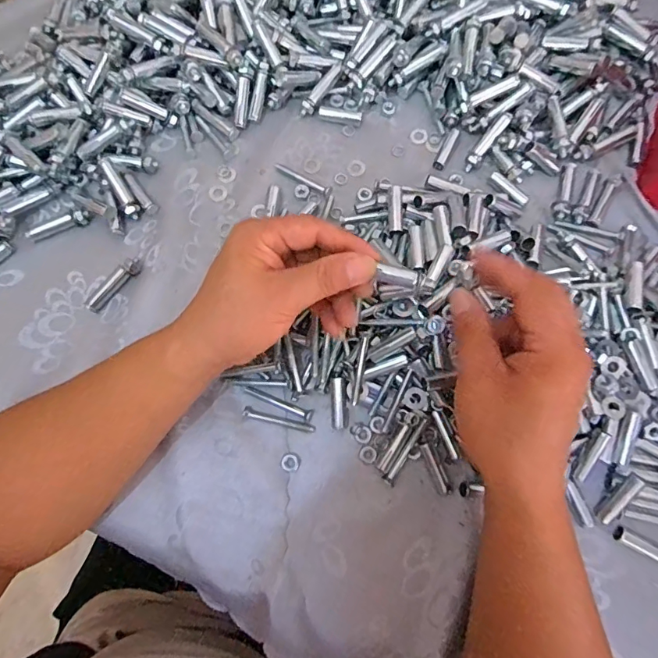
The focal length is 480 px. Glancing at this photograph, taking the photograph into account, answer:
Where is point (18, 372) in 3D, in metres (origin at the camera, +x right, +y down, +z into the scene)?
(-0.248, 0.035, 0.379)

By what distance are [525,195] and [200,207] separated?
0.934 feet

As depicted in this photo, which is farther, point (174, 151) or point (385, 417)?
point (174, 151)

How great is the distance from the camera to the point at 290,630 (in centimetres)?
34.1

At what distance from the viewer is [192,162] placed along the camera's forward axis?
433 mm

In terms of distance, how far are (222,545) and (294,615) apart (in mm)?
71

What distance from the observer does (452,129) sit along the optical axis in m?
0.44

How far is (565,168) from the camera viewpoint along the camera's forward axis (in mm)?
426

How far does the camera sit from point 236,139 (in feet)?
1.44

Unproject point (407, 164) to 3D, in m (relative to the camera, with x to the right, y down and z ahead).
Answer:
(0.070, -0.148, 0.434)

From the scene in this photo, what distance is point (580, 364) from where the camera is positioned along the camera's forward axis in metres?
0.26

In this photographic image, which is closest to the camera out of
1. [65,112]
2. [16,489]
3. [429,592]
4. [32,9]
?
[16,489]

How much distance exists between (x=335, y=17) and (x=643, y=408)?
434mm

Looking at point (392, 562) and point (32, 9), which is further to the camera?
point (32, 9)

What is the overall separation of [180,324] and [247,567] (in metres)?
0.18

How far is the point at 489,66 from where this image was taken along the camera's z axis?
418 mm

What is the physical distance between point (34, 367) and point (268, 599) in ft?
0.84

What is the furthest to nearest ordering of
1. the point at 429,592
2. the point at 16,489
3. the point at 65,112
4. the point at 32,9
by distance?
the point at 32,9, the point at 65,112, the point at 429,592, the point at 16,489

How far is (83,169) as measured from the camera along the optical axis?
1.375ft

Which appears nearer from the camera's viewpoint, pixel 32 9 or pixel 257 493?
pixel 257 493

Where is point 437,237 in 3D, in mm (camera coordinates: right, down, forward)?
(86, -73, 385)

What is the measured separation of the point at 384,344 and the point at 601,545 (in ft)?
0.70

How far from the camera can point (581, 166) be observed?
429 mm
